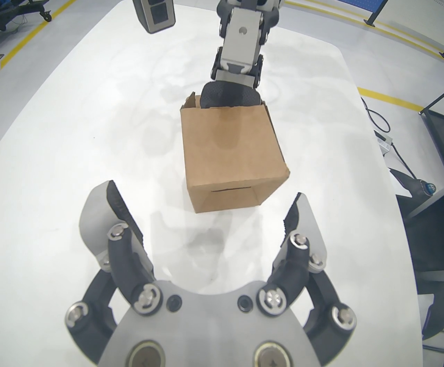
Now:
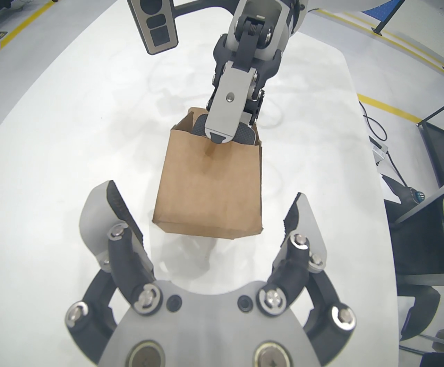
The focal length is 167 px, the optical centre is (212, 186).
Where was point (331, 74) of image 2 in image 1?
[329, 68]
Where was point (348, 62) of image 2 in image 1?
[343, 56]
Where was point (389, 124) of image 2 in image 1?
[391, 115]
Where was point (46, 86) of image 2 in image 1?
[44, 101]
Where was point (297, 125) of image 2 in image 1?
[298, 122]
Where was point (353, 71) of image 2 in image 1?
[349, 64]
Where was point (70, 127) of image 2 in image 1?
[69, 140]
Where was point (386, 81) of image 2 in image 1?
[384, 72]
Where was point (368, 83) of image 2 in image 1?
[366, 75]
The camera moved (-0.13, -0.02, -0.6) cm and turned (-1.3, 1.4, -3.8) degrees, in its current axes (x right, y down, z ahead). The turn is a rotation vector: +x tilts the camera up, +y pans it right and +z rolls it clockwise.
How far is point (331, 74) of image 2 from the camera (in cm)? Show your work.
Match in image 1: (329, 68)
Lens distortion: too large to triangulate
Depth by eye ≈ 37.6 cm
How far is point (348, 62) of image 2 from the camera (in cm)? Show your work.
Match in image 1: (343, 56)
Lens distortion: too large to triangulate
Depth by eye ≈ 152.4 cm
